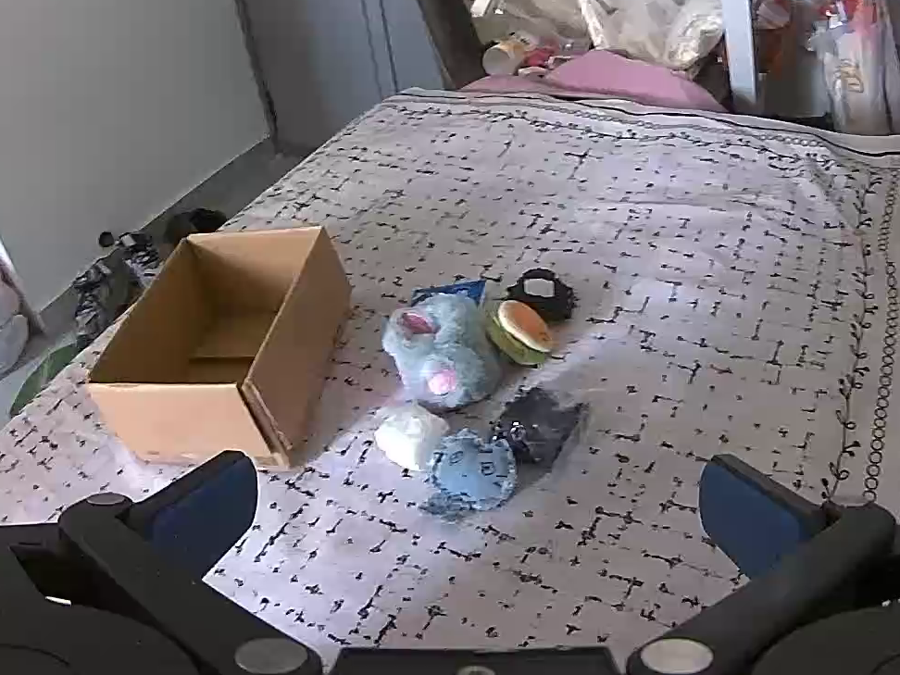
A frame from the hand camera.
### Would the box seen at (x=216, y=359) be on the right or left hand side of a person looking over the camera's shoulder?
left

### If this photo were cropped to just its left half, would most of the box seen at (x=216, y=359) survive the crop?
yes

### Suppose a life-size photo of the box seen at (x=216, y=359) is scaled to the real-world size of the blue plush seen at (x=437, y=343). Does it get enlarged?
no

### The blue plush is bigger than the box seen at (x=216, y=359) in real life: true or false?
false

